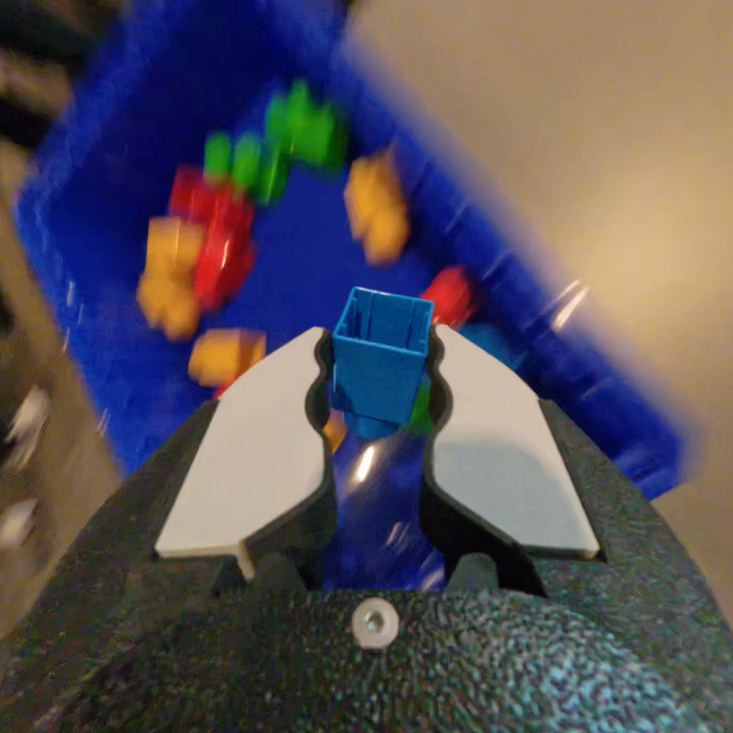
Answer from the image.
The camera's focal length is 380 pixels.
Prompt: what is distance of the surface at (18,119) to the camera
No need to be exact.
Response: 1.33m

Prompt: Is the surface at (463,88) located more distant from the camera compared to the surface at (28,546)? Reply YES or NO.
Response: NO

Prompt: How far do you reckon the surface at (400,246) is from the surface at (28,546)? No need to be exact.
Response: 2.24m

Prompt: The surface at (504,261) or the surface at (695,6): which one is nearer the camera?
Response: The surface at (504,261)

